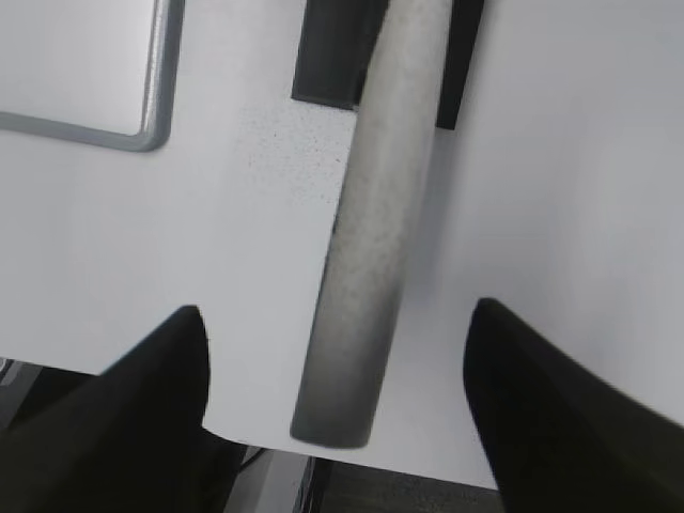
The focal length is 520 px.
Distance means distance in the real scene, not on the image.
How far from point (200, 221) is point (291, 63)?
0.293 feet

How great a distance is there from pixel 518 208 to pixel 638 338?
0.095 m

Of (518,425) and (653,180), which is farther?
(653,180)

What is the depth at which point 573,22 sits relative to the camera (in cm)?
24.2

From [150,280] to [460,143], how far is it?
170 millimetres

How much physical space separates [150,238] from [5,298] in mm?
83

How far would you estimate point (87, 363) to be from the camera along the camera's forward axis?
0.919ft

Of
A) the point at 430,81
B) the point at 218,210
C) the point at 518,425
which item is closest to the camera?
the point at 518,425

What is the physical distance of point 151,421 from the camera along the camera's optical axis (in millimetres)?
87

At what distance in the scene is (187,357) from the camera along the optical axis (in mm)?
105

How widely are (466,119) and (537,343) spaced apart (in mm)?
176

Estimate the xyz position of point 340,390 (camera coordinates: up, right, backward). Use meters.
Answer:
(-0.034, -0.001, -0.117)

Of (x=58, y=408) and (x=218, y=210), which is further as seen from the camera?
(x=218, y=210)

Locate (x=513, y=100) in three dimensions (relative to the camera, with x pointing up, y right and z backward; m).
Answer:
(0.064, 0.080, -0.250)

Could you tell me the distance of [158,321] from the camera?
0.902 ft

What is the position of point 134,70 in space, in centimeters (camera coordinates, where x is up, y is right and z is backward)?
(7.7, -9.7, -24.4)

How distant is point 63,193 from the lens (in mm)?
261

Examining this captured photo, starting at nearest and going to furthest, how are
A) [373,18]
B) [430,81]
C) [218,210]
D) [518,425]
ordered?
1. [518,425]
2. [430,81]
3. [373,18]
4. [218,210]

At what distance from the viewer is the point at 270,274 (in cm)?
26.9

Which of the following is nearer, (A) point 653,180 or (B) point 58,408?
(B) point 58,408

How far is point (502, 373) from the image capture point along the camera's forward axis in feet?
0.331

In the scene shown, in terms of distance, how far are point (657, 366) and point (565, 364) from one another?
0.764ft

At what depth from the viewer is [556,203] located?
0.851 feet
